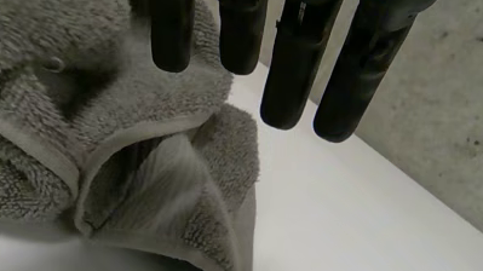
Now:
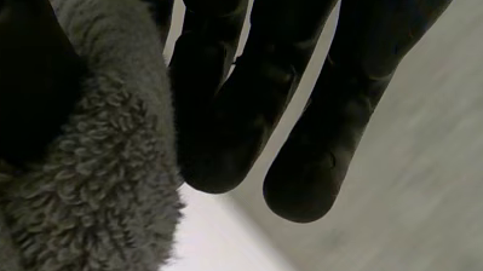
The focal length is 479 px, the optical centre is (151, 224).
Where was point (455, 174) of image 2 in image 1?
out of view
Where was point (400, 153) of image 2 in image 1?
out of view
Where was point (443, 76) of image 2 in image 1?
out of view
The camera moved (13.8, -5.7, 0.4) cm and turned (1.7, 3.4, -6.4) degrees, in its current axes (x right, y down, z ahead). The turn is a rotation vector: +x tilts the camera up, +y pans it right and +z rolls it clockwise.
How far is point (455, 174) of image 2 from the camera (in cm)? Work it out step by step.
In image 1: out of view, so can't triangulate
Depth ≈ 50.4 cm
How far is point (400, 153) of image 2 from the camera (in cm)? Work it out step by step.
In image 1: out of view, so can't triangulate
Depth ≈ 53.4 cm
